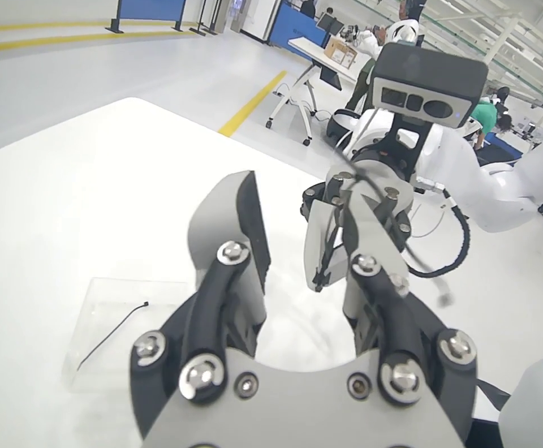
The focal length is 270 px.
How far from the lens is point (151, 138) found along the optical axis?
569 mm

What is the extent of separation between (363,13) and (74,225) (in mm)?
6157

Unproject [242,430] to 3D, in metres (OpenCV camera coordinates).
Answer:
(-0.006, 0.041, 0.057)

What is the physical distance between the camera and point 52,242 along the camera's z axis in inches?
13.54

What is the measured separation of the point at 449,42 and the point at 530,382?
6330 mm

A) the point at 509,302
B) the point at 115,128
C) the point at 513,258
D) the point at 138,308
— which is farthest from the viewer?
the point at 513,258

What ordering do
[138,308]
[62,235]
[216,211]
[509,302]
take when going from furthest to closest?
[509,302] > [62,235] > [138,308] > [216,211]

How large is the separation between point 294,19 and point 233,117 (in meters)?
3.60

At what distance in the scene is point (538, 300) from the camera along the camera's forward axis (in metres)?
2.02

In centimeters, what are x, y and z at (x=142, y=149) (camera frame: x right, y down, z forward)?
(-24.8, -14.4, 53.2)

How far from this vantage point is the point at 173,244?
40.8 centimetres

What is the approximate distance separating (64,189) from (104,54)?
110.35 inches

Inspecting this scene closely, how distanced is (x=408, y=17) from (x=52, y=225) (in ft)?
8.64

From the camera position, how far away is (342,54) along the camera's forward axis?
2.16 m

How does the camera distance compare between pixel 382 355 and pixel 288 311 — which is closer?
pixel 382 355

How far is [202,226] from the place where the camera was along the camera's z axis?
9.8cm

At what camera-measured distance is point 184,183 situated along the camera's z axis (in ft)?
1.67

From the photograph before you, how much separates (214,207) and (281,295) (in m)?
0.33

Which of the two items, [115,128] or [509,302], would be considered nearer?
[115,128]

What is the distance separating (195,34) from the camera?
13.309ft

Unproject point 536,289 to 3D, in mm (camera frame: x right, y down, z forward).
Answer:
(2339, 607, 2123)

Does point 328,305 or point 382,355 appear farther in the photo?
point 328,305

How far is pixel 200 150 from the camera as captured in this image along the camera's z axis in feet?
1.99
